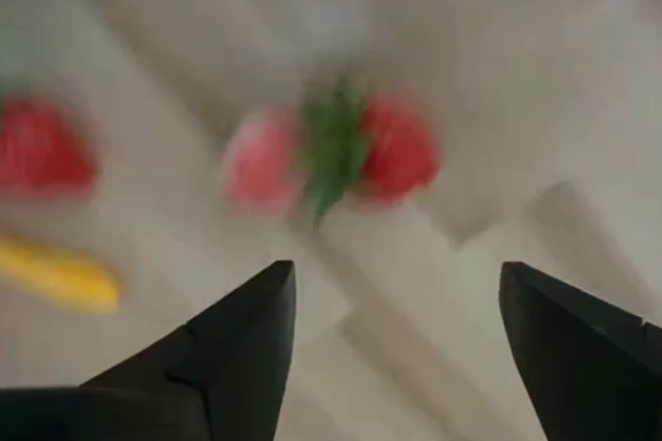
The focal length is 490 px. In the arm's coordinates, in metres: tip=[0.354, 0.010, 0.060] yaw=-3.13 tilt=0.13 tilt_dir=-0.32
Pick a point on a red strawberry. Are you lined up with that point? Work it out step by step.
Red strawberry: pixel (376, 154)
Spot straight below the gripper: (418, 194)
Offset right in the image ~ -0.012 m
Offset up in the image ~ 0.019 m
Image right, in the arm's axes = (cos(yaw), sin(yaw)) = (cos(-3.13), sin(-3.13)) = (-1.000, -0.012)
Image up, in the arm's axes = (-sin(yaw), cos(yaw)) = (0.012, -1.000)
Move = offset right * image right + offset up * image up = -0.012 * (-1.000, -0.012) + 0.019 * (0.012, -1.000) = (0.012, -0.019) m
New position = tip + move = (0.354, 0.010) + (0.012, -0.019) = (0.366, -0.009) m
Length of the move = sqrt(0.012**2 + (-0.019)**2) = 0.022 m
Lined up (within 0.02 m)? 0.022 >= 0.02, so no
